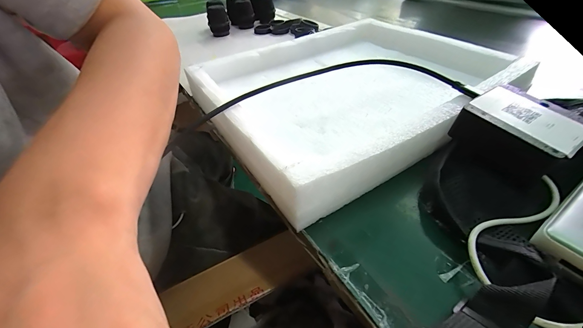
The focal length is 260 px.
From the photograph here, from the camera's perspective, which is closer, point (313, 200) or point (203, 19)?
point (313, 200)

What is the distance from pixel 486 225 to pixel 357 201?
0.306 ft

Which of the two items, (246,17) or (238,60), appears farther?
(246,17)

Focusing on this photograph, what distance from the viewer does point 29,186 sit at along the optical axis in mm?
104

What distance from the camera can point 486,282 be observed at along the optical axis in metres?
0.158

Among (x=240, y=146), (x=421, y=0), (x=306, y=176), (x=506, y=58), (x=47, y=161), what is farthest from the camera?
(x=421, y=0)

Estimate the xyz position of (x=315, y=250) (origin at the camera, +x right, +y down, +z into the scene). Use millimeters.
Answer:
(18, 64, 194)

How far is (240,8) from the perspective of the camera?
668 mm

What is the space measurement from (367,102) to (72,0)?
0.288m

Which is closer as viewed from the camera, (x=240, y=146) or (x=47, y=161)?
(x=47, y=161)

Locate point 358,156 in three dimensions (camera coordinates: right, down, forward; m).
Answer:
(0.051, -0.005, 0.200)

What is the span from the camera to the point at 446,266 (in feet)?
0.596

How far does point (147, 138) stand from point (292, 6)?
1.066 m

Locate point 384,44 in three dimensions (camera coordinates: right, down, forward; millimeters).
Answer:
(161, -206, 455)

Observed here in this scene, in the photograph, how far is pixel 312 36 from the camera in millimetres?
441

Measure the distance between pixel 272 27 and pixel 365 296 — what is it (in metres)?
0.641

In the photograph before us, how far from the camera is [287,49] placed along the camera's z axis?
424 millimetres

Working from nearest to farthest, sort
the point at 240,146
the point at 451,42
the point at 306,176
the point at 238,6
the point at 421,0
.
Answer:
the point at 306,176 → the point at 240,146 → the point at 451,42 → the point at 238,6 → the point at 421,0

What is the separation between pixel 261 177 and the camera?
232 millimetres

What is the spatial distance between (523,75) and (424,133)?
0.583 feet

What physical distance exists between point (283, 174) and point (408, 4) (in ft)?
3.164

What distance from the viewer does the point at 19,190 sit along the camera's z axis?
0.102 meters

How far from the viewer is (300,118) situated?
11.78 inches
